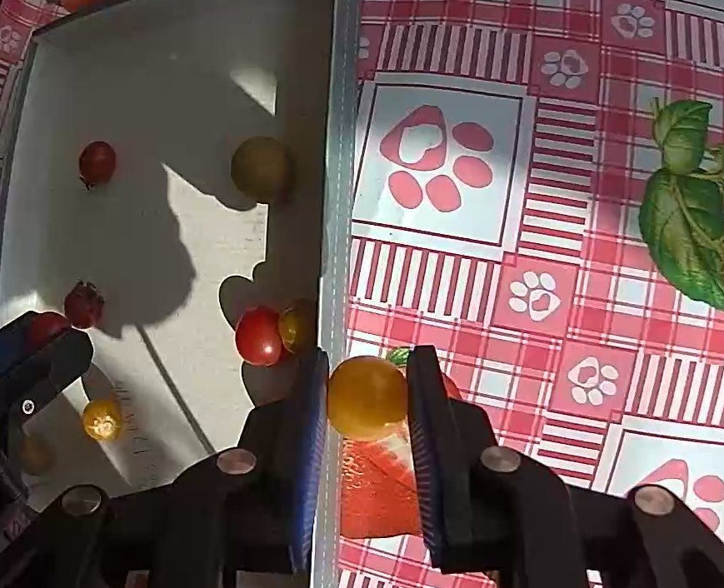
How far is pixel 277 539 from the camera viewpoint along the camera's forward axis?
2.77 inches

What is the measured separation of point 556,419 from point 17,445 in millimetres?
189

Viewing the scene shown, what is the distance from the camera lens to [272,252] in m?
0.22

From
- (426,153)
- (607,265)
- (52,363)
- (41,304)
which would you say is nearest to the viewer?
(52,363)

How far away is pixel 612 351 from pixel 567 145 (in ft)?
0.28

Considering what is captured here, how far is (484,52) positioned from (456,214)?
73 mm

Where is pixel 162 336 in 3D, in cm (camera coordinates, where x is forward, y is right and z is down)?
(24.0, -9.8, 2.2)

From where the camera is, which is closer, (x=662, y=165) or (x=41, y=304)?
(x=662, y=165)

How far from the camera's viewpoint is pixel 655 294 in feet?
0.58

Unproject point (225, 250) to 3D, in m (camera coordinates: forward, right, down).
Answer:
(0.230, -0.063, -0.019)

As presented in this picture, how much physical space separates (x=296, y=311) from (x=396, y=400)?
0.09m

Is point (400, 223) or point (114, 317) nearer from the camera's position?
point (400, 223)

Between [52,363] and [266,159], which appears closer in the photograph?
[52,363]

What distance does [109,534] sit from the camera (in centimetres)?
6.7

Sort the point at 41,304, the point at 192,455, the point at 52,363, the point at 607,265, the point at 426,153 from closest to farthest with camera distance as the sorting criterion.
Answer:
1. the point at 52,363
2. the point at 607,265
3. the point at 426,153
4. the point at 192,455
5. the point at 41,304

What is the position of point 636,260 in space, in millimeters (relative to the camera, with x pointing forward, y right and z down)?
(179, 106, -11)

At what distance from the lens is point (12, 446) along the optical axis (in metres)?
0.12

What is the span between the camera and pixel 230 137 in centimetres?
23.2

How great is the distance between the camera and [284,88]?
22.4 cm

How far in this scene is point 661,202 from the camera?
0.17 meters

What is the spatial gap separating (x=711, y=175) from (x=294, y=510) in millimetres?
194

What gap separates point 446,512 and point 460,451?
1.4 centimetres

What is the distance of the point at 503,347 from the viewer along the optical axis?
195mm
